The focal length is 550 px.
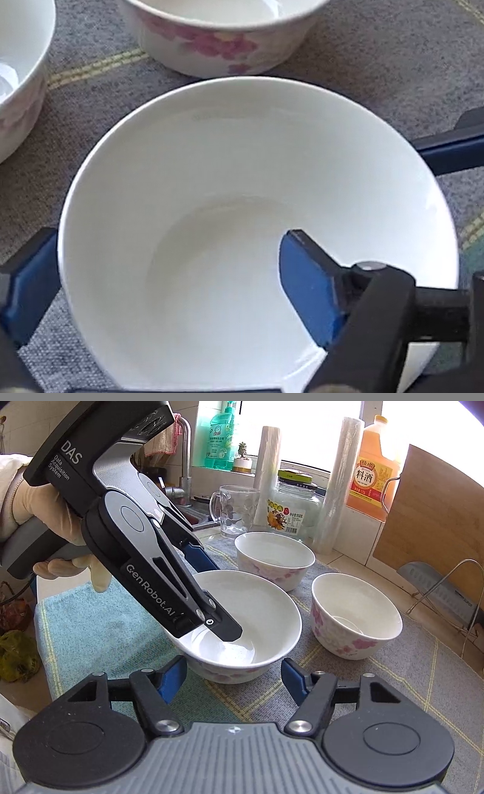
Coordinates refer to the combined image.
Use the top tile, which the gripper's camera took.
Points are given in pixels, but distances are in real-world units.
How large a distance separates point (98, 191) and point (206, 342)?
0.188 ft

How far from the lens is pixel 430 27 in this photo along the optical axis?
0.920ft

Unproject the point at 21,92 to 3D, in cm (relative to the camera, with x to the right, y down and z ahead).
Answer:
(-7.4, -3.4, 17.2)

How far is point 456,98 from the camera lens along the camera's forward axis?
0.838 feet

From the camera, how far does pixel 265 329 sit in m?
0.17

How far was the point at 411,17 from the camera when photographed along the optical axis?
0.925 ft

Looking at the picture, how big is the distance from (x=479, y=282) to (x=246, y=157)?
9.7 centimetres

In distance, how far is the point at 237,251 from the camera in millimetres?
178

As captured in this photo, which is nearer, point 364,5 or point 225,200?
point 225,200

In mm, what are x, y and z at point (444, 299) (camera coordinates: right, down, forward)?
(38, 20, 97)

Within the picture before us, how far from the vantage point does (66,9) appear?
25.6 centimetres

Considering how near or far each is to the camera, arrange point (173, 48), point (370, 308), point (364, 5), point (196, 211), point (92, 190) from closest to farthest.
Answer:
point (370, 308) < point (92, 190) < point (196, 211) < point (173, 48) < point (364, 5)

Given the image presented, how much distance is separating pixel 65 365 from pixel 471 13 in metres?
0.28

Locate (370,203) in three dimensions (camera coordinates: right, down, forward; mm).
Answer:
(40, 3, 170)

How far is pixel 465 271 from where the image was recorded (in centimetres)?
20.7

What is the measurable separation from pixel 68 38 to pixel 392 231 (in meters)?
0.17

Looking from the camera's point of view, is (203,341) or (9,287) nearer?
(9,287)

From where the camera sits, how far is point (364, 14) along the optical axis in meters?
0.28

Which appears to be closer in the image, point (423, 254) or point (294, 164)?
point (423, 254)

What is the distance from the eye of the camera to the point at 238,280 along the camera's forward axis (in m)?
0.17

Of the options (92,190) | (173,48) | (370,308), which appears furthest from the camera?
(173,48)

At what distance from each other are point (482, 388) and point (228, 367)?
10.9cm
